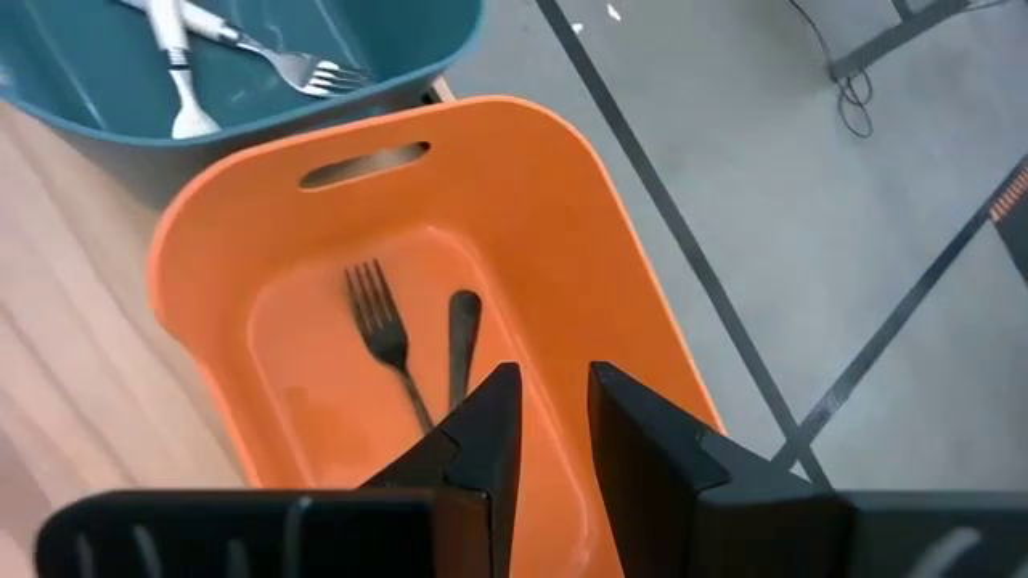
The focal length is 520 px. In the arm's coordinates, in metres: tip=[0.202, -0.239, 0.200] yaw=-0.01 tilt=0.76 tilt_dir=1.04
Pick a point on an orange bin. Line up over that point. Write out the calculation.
Orange bin: at (209, 240)
Going straight down, the gripper lands at: (371, 419)
Error right in the image ≈ -0.083 m
Error up in the image ≈ 0.062 m
Image right, in the arm's axes = (cos(yaw), sin(yaw)) = (cos(-0.01), sin(-0.01)) = (1.000, -0.010)
Image up, in the arm's axes = (-sin(yaw), cos(yaw)) = (0.010, 1.000)
Move = error right × image right + error up × image up = -0.083 × (1.000, -0.010) + 0.062 × (0.010, 1.000) = (-0.082, 0.063) m
New position = tip + move = (0.202, -0.239) + (-0.082, 0.063) = (0.120, -0.176) m
Distance to move = √((-0.082)² + 0.063²) = 0.103 m
Lined up already (within 0.02 m)? 0.103 ≥ 0.02, so no
